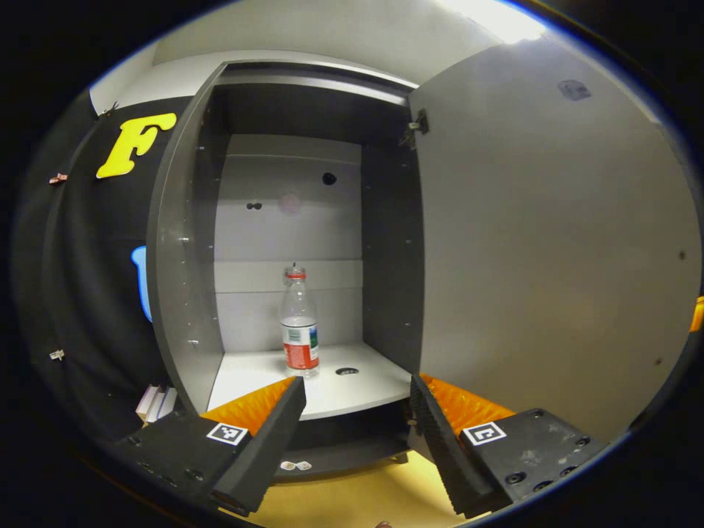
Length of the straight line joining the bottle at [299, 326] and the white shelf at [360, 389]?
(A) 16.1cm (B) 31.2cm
(A)

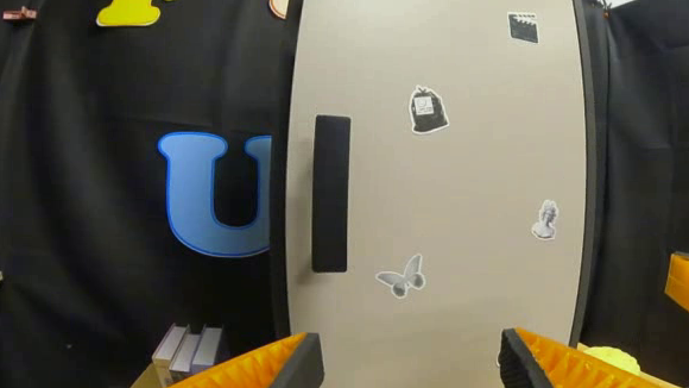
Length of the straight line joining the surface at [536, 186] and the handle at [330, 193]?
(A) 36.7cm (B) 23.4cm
(B)

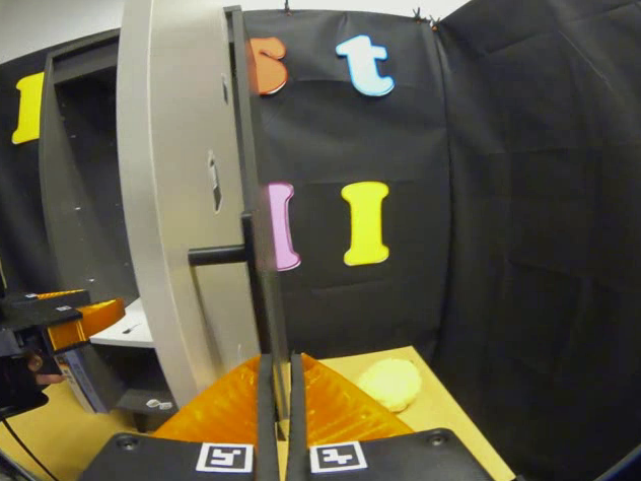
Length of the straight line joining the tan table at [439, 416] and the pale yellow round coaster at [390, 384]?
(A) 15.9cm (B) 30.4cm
(A)

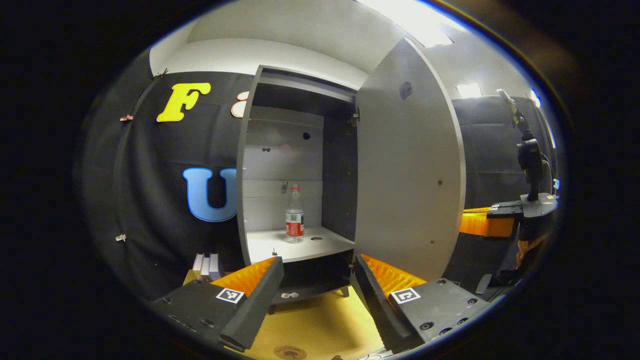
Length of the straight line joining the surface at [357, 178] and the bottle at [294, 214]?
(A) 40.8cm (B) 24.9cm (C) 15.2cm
(B)

